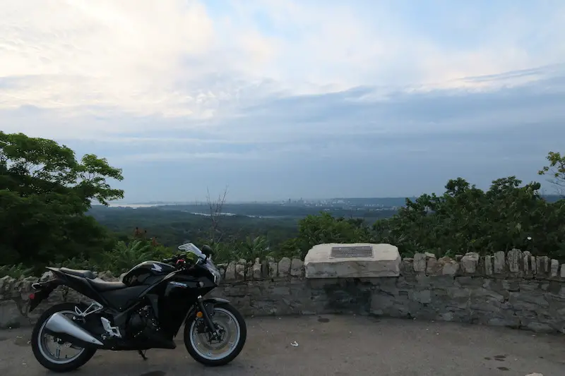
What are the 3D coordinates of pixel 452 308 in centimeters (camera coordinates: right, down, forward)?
(215, 153, 554)

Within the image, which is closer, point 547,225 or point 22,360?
point 22,360

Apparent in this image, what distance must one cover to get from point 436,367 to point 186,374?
2349 mm

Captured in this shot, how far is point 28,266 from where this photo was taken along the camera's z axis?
38.3 feet

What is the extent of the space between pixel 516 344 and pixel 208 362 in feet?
10.9

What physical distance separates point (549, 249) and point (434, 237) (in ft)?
5.87

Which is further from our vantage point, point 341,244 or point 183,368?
point 341,244

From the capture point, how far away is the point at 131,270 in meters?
4.25

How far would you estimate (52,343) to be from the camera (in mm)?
4215

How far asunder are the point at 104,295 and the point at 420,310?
12.5 feet

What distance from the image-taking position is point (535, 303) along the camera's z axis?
518 cm

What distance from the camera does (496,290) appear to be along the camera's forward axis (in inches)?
211

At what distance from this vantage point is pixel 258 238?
6.81m

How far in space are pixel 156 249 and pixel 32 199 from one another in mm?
5645

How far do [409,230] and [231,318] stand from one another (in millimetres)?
4585

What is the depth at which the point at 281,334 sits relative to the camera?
5.21 meters

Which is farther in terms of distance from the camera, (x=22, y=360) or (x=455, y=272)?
(x=455, y=272)

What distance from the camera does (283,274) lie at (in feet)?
19.3

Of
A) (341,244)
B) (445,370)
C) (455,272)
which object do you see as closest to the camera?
(445,370)

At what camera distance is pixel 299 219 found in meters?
9.55

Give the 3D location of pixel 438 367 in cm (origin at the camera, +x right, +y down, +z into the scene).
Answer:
(150, 172, 419)

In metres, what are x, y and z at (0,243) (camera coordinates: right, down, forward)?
(-8.22, 1.63, 12.77)

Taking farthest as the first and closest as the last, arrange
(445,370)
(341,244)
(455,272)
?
1. (341,244)
2. (455,272)
3. (445,370)
